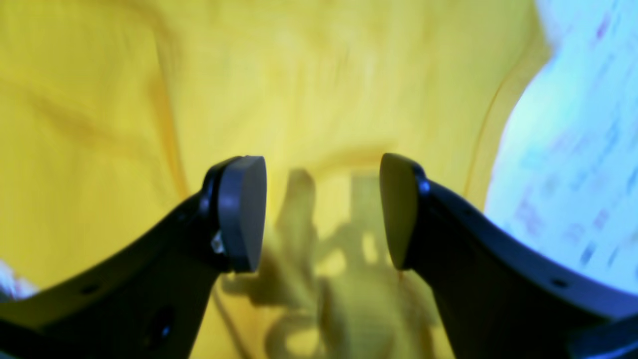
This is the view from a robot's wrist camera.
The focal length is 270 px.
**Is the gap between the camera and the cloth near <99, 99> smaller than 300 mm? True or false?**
True

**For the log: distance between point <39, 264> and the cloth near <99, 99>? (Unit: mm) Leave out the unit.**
119

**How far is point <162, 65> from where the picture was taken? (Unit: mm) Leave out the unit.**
201

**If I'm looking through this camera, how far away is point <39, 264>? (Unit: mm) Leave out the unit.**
180

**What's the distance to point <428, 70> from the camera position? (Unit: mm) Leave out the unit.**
202

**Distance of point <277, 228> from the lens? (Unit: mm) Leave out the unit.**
187

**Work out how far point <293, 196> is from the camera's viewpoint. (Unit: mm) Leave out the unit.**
191

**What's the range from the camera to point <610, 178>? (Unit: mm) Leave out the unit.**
191

